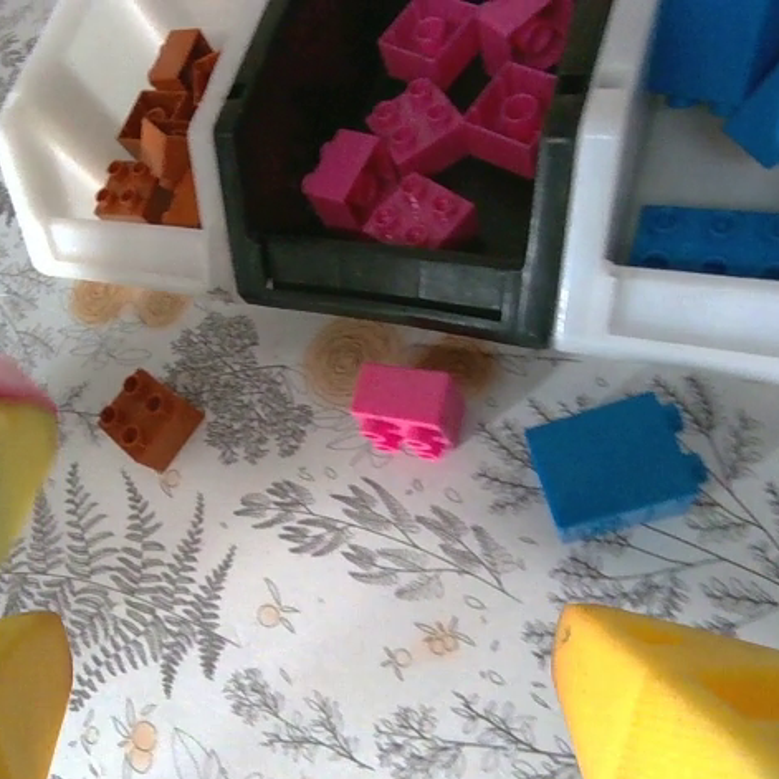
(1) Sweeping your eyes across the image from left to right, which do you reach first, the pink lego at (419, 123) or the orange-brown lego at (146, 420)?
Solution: The orange-brown lego
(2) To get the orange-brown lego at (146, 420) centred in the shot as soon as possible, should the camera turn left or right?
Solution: Left
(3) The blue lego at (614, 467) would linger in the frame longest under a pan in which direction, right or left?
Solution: Right
